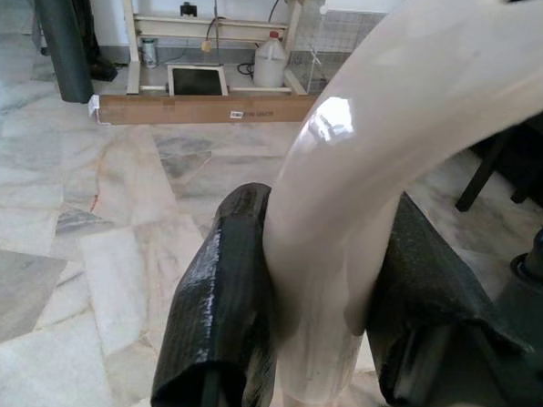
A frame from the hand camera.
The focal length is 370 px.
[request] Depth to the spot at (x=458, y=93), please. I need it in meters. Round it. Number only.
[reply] 0.07
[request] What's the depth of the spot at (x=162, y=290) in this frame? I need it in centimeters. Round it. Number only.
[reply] 91
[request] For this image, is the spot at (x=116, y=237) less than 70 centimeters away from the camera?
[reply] no
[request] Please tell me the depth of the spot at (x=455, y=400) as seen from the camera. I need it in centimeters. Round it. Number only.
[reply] 9
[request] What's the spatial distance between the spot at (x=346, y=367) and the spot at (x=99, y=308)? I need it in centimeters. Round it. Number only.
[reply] 90
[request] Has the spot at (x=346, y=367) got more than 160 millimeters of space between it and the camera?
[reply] no
